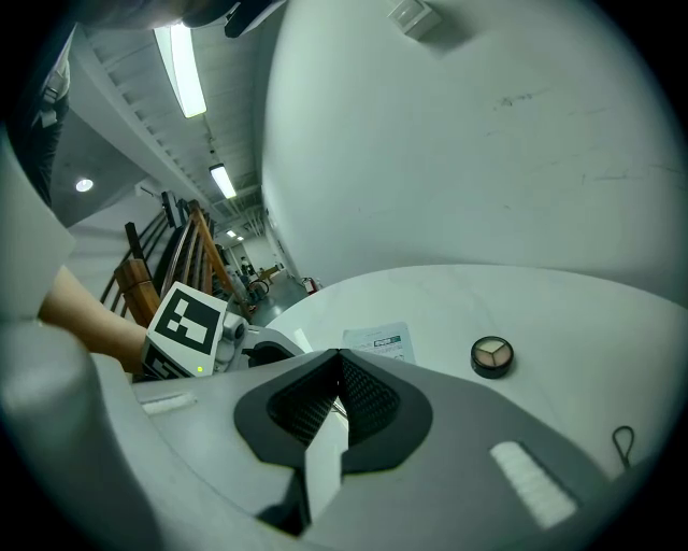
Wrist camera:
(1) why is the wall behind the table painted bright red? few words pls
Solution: It isn't red, it's whitish.
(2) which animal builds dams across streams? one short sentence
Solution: Beavers build dams across streams.
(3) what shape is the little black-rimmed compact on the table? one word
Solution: Round
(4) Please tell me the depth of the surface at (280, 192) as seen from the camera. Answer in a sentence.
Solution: Its depth is about 162.8 cm.
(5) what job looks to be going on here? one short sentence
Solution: Someone seems to be using hand-held grippers to handle small items on a white table.
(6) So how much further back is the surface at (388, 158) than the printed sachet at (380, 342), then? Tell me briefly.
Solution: 15.5 cm farther.
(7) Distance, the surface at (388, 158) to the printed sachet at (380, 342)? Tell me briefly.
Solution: About 46.8 cm.
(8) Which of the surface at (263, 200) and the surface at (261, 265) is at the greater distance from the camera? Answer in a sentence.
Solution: The surface at (261, 265) lies farther out.
